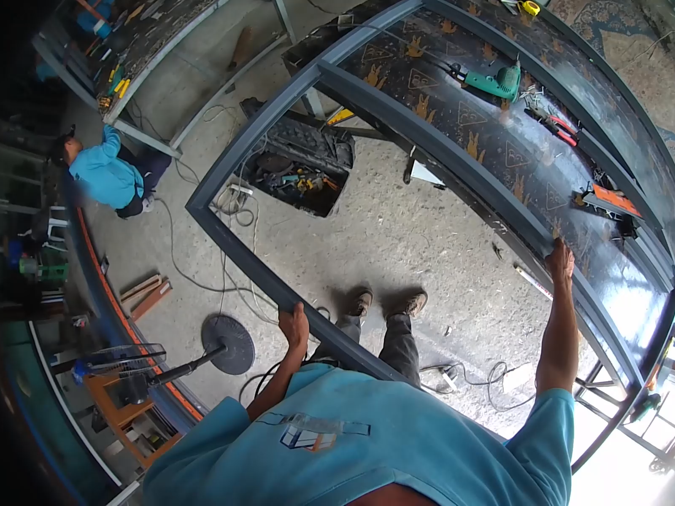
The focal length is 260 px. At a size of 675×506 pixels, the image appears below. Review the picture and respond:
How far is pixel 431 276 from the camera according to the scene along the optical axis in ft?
4.205

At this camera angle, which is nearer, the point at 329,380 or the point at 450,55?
the point at 329,380

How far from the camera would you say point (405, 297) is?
1.298 meters

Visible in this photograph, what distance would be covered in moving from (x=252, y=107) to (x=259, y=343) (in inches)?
48.68

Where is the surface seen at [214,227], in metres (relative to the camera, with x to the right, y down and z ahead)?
(-0.325, -0.065, 0.621)

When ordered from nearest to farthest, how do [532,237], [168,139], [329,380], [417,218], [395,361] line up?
[329,380] → [532,237] → [395,361] → [417,218] → [168,139]

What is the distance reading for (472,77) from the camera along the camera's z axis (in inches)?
20.37

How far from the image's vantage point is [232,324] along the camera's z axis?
139.8 cm

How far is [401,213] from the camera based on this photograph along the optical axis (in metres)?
1.311

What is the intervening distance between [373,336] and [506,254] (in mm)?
868

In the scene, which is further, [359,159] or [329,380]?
[359,159]

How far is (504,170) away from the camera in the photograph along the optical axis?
1.760 ft

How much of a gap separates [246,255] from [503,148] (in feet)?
2.357

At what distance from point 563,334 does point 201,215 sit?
2.721 feet

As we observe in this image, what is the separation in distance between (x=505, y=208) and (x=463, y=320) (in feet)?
3.048

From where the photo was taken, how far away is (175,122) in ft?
4.807

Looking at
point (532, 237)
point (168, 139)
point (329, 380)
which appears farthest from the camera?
point (168, 139)

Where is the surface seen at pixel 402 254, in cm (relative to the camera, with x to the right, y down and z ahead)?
(33.4, 0.9, 131.2)

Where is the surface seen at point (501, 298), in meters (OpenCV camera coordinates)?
(0.908, 0.264, 1.227)

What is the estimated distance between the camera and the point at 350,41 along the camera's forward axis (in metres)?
0.562

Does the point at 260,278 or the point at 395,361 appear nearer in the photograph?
the point at 260,278

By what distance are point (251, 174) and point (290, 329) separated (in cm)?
106.7

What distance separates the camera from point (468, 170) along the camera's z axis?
0.529 meters
